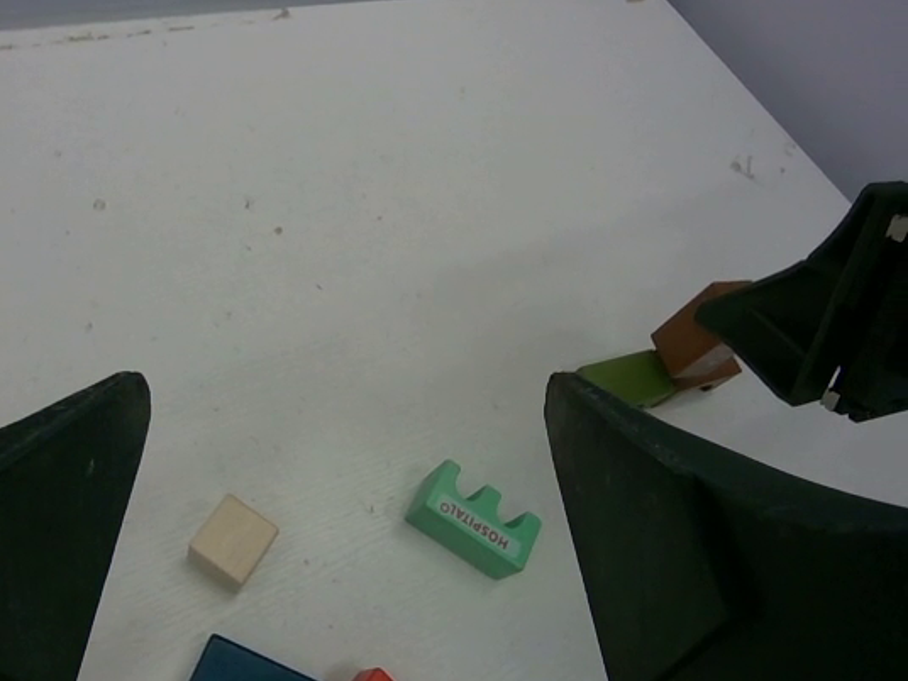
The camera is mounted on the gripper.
If the robot picked up the teal block at (465, 524), it would carry it to the tan block at (236, 537) by moving it to the left in the frame.
With the brown block at (695, 356) as the reference, the tan block at (236, 537) lies to the left in the picture.
The vertical direction in the picture that takes the tan block at (236, 537) to the brown block at (695, 356) is up.
Vertical direction of the teal block at (465, 524) from the brown block at (695, 356) in the frame: down
